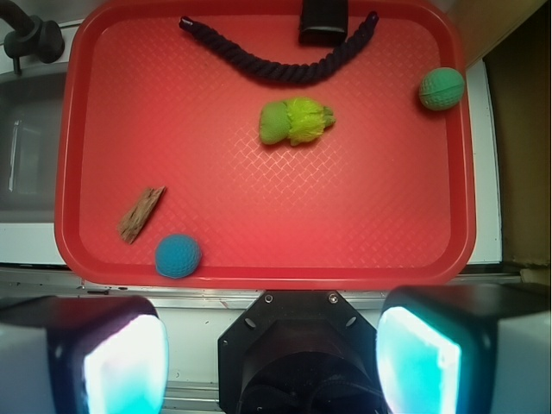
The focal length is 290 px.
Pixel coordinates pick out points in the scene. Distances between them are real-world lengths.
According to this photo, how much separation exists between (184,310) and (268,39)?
298 millimetres

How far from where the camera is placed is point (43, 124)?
0.305m

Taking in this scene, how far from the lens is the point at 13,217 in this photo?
0.301m

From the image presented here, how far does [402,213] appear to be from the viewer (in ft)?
0.921

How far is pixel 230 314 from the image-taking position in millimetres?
284

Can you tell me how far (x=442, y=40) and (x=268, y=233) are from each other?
27.7 cm

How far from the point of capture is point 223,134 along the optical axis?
0.958 ft

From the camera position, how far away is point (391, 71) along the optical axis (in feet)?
0.949

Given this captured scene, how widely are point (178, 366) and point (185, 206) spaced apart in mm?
164

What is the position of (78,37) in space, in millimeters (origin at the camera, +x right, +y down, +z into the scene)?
(-204, -192, 291)

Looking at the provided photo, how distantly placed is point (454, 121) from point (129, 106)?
339 mm

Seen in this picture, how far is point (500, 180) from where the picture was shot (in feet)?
0.925

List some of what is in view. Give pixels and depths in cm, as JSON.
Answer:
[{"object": "ball", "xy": [177, 256], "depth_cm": 25.4}]

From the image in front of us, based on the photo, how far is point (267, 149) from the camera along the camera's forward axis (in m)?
0.289

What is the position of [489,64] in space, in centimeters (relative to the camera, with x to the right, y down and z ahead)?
(25.1, -16.3, 28.6)
